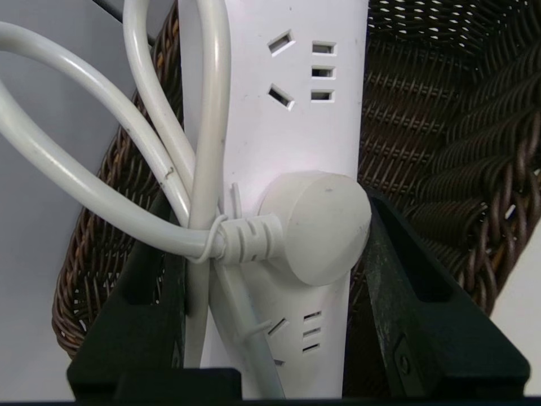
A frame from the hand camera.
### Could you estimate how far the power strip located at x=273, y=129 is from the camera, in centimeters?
Somewhere near 10.7 cm.

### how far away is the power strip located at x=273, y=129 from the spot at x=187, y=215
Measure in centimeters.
roughly 3.5 cm

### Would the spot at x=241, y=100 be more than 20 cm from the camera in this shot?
No.

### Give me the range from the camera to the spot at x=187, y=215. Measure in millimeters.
99 mm from the camera.

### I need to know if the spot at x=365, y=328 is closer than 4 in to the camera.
No.

